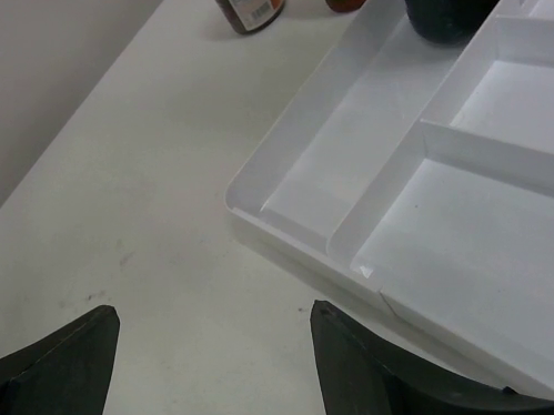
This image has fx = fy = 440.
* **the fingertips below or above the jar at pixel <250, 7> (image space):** below
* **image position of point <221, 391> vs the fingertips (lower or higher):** lower
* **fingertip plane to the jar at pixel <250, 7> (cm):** 37.4
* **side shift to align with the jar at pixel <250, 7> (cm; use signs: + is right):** 2.9
